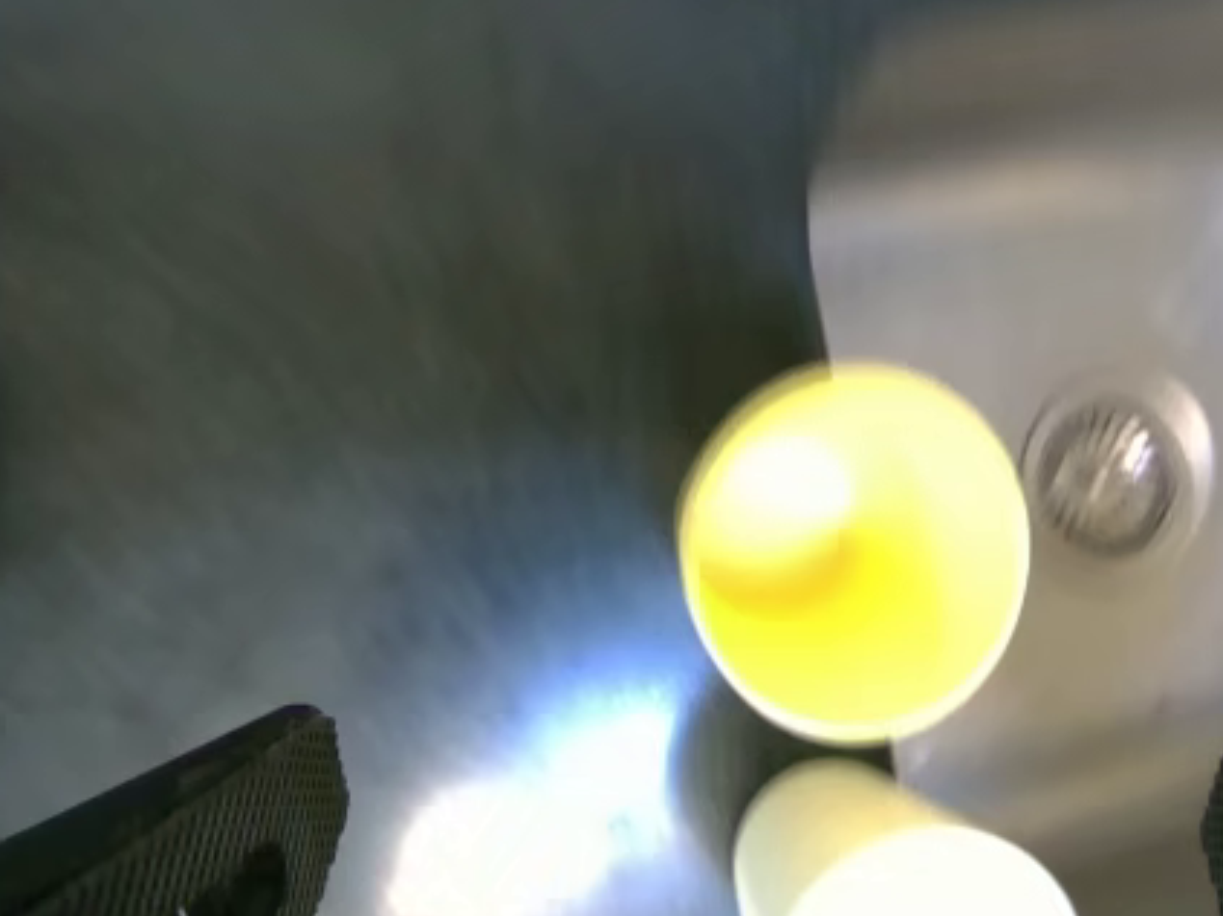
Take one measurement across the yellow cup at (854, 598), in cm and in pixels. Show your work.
Actual size ≈ 7.9 cm
Edges: (854, 365), (854, 744)
Size in pixels = 744 - 365 = 379 px
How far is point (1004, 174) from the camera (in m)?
0.31
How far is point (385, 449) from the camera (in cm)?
24.6
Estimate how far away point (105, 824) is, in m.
0.07
